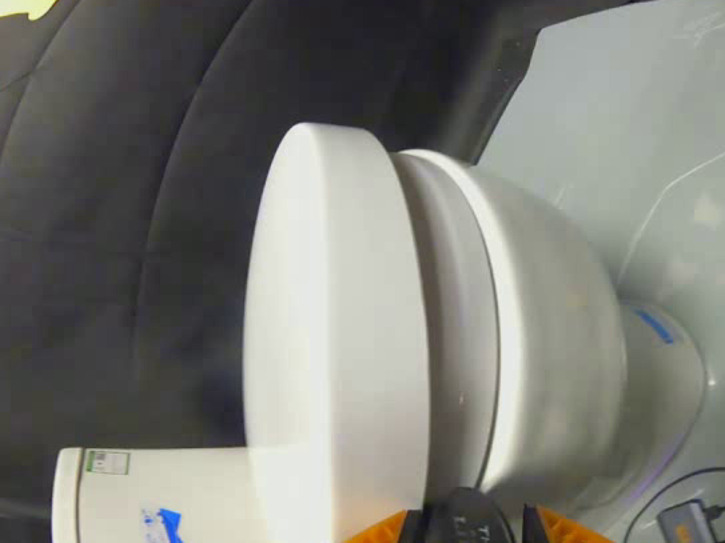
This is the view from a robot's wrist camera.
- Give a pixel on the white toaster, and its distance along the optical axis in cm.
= White toaster not found.
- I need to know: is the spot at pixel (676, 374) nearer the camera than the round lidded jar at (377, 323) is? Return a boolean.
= No round lidded jar in this image.
